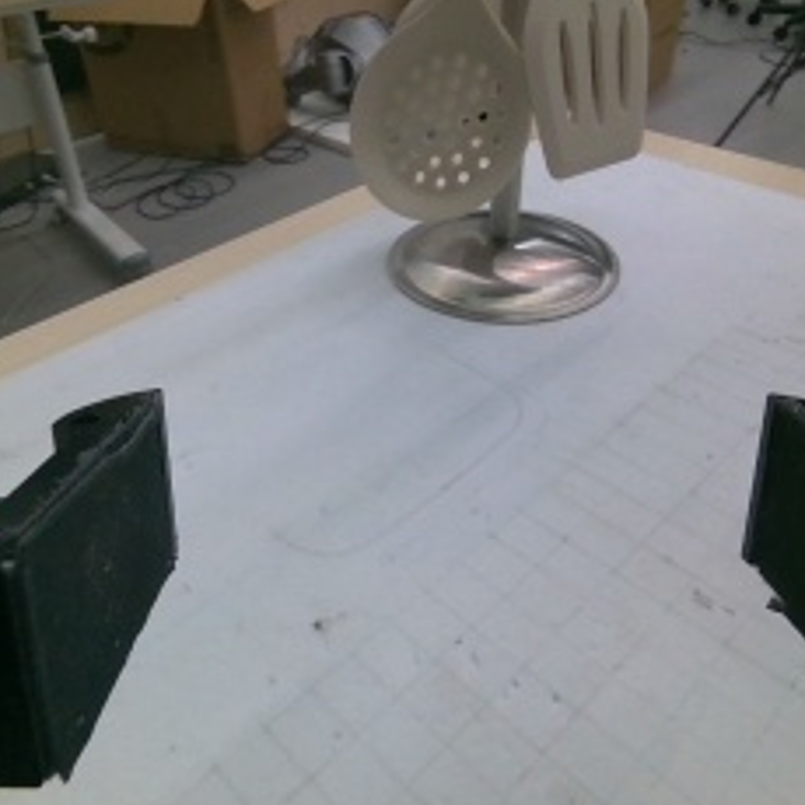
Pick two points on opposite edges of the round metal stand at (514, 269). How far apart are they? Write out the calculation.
Real span ≈ 14.4 cm
Edges: (390, 269), (617, 269)
Apparent span = 617 - 390 = 227 px
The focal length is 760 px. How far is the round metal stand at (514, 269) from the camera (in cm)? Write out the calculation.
Distance from the camera = focal length * real span / apparent span = 760 * 14.4 / 227 = 48.2 cm
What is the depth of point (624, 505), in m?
0.327
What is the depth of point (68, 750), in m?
0.071
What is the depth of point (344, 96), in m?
2.504
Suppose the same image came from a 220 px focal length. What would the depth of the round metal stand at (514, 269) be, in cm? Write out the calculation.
Distance from the camera = focal length * real span / apparent span = 220 * 14.4 / 227 = 14.0 cm
